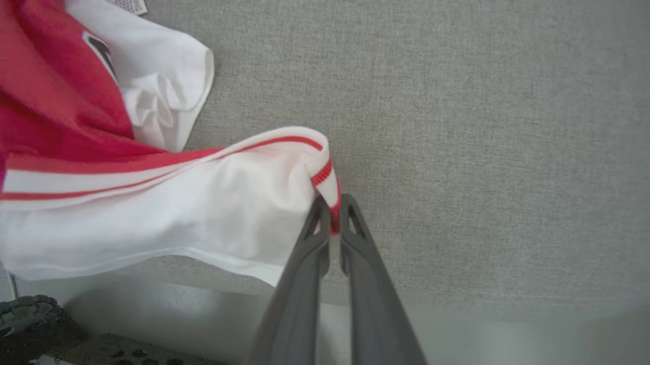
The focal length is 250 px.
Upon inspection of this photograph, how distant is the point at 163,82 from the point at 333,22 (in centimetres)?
8.8

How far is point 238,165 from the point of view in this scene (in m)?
0.11

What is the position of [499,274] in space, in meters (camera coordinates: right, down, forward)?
(0.097, 0.052, 0.137)

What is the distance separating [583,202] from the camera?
12.9cm

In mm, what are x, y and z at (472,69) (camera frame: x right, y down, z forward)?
(74, -57, 125)

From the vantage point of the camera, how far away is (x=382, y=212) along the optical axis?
13.0cm

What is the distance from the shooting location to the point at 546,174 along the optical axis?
5.00 inches

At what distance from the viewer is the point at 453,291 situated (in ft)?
0.46

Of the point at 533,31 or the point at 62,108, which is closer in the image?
the point at 62,108

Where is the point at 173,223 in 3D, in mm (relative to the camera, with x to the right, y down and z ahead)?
(-66, 19, 108)

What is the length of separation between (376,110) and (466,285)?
110 mm

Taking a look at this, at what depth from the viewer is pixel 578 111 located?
4.97 inches

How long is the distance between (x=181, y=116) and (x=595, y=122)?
0.21 metres

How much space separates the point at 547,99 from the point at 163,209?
19.5cm

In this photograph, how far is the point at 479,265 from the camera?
136 millimetres

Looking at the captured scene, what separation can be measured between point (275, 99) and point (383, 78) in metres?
0.06

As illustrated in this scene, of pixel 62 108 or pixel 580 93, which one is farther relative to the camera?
pixel 580 93

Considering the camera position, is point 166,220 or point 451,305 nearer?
point 166,220

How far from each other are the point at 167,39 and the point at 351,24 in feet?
0.29

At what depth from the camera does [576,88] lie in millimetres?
126

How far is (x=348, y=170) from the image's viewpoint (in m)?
0.13
